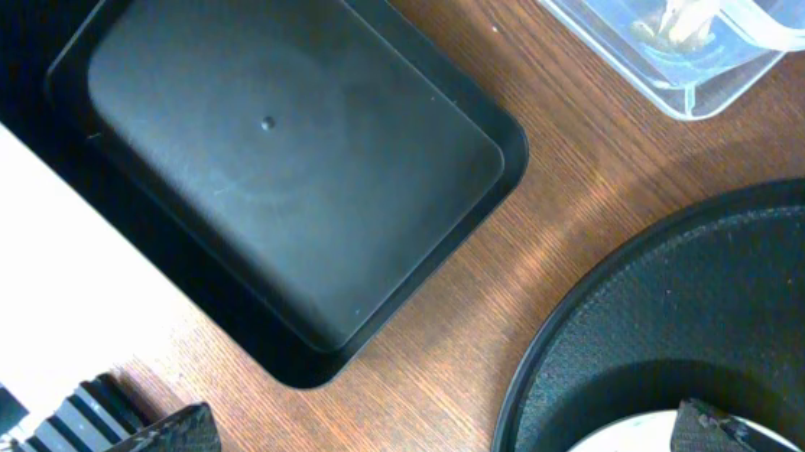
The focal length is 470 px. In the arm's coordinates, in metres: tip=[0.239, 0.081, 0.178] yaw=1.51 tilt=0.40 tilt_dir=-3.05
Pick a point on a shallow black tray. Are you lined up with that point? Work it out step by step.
Shallow black tray: at (716, 315)
Spot straight below the gripper: (467, 296)
Error right in the image ~ 0.146 m
Error up in the image ~ -0.009 m
Image right, in the arm's axes = (cos(yaw), sin(yaw)) = (cos(1.51), sin(1.51)) = (0.061, 0.998)
Image up, in the arm's axes = (-sin(yaw), cos(yaw)) = (-0.998, 0.061)
Move = error right * image right + error up * image up = 0.146 * (0.061, 0.998) + (-0.009) * (-0.998, 0.061) = (0.018, 0.145) m
Goal = tip + move = (0.239, 0.081) + (0.018, 0.145) = (0.257, 0.226) m
Distance to move = sqrt(0.018**2 + 0.145**2) = 0.146 m
Lined up (within 0.02 m)? 0.146 >= 0.02, so no
